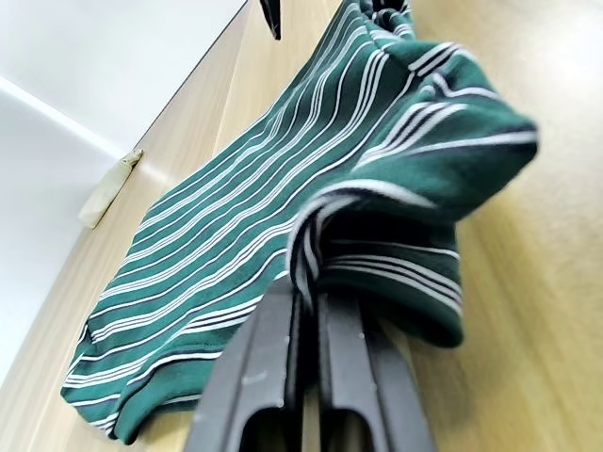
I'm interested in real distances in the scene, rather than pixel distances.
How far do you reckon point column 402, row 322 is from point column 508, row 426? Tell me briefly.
They're about 1.5 inches apart.

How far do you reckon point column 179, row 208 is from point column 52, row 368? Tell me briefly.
They're about 11.7 inches apart.

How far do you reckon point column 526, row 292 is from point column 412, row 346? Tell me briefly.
They're about 1.5 inches apart.

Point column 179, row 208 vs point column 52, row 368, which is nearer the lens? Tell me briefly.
That's point column 179, row 208.

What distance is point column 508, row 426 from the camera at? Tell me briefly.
About 2.9 inches from the camera.

